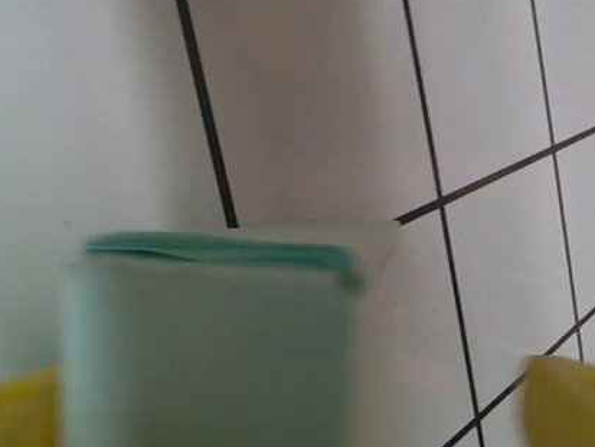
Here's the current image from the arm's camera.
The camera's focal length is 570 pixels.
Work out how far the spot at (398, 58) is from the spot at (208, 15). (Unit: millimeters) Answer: 85 mm.
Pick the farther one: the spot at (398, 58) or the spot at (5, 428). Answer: The spot at (398, 58).
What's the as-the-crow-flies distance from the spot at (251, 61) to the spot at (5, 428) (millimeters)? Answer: 128 mm.
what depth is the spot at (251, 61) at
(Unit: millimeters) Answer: 173 mm.
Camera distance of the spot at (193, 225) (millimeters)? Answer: 163 mm.
